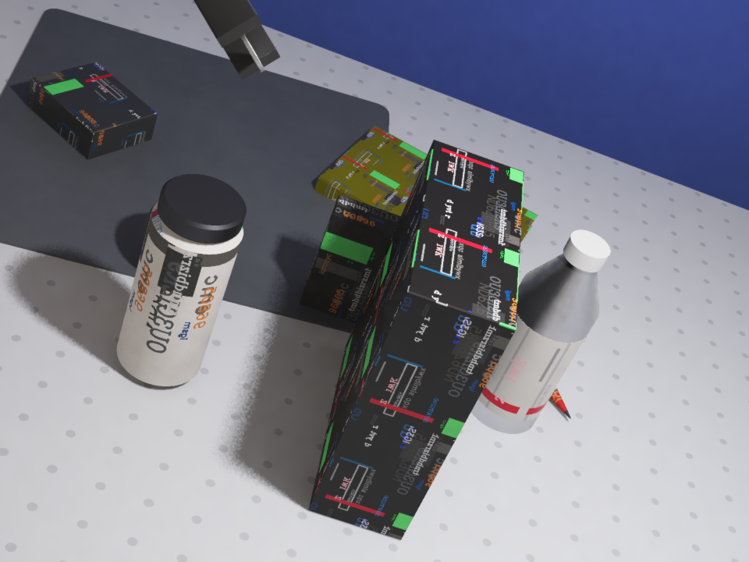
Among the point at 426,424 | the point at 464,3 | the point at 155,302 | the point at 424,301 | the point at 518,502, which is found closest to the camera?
the point at 424,301

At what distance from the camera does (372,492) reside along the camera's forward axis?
0.765m

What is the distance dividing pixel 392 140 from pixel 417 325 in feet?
1.585

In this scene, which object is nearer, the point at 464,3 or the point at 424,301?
the point at 424,301

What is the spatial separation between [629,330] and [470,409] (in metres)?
0.384

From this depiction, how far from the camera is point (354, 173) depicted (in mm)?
1069

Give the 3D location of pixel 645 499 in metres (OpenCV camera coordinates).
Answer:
(0.206, 0.165, 0.897)

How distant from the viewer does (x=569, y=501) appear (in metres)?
0.869

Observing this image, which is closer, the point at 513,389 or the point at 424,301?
the point at 424,301

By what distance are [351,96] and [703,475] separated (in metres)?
0.515

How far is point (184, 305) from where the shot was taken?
76.9 cm

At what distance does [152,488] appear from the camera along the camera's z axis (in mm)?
757

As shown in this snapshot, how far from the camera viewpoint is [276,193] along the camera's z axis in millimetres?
1033

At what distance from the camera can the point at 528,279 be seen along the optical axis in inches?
33.34

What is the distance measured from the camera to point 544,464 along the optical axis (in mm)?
889

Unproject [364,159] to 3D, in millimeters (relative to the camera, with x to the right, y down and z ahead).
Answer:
(-9, -112, 1091)

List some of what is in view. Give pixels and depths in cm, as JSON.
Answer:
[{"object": "bottle", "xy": [544, 334], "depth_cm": 83.8}, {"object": "coin", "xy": [252, 53], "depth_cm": 51.1}]

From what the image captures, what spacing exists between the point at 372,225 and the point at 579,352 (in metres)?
0.239
